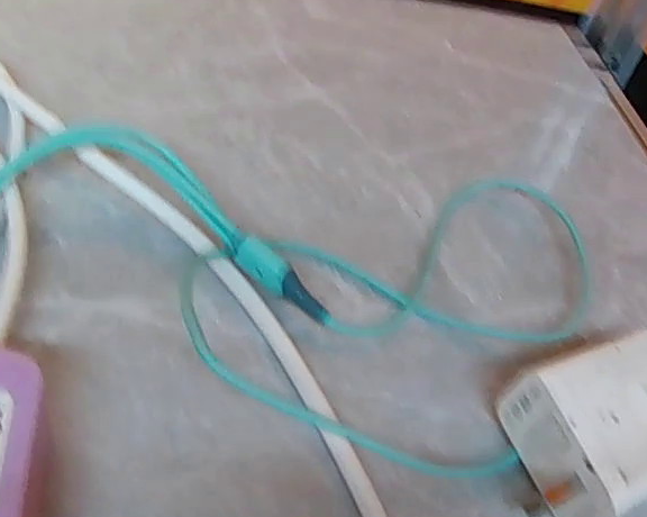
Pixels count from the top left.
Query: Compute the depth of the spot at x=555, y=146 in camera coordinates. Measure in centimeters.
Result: 38 centimeters.
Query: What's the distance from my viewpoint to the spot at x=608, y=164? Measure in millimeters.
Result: 378 millimeters.
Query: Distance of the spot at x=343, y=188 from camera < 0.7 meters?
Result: Yes.
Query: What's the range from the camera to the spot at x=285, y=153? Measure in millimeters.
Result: 326 millimeters.
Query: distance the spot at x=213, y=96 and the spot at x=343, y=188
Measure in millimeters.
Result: 79 millimeters.
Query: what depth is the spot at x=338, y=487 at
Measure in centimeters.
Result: 22 centimeters.
